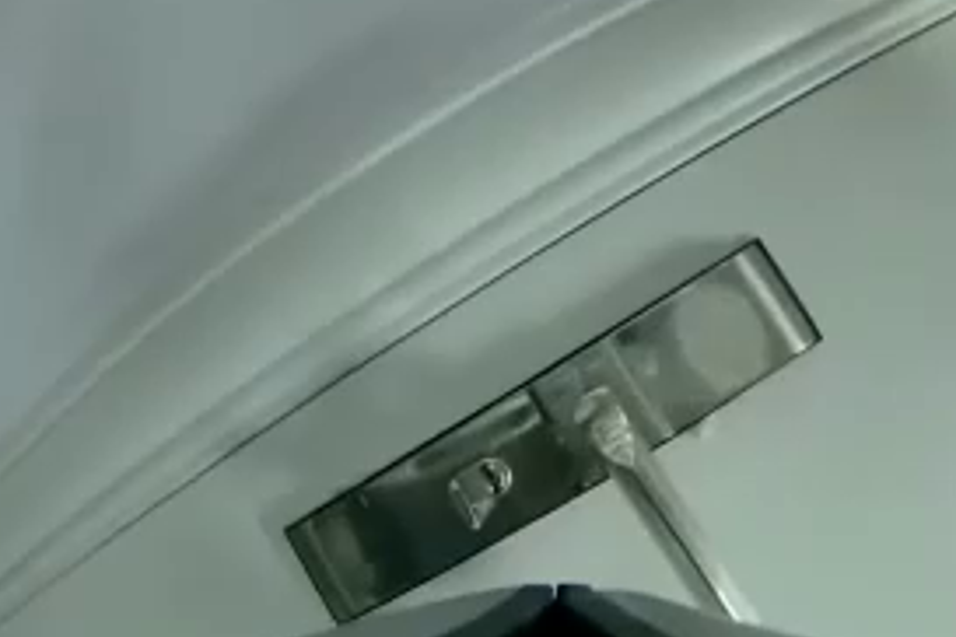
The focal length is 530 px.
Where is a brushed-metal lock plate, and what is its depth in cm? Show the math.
Position in the image: (709, 341)
Opposite edges: (522, 386), (585, 488)
Apparent span = sqrt((585 - 522)^2 + (488 - 386)^2) = 120 px
Actual span ≈ 6.4 cm
Distance from the camera = focal length * actual span / apparent span = 530 * 6.4 / 120 = 28.3 cm
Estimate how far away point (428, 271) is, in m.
0.30
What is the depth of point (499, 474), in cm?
28.0
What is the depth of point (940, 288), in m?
0.28
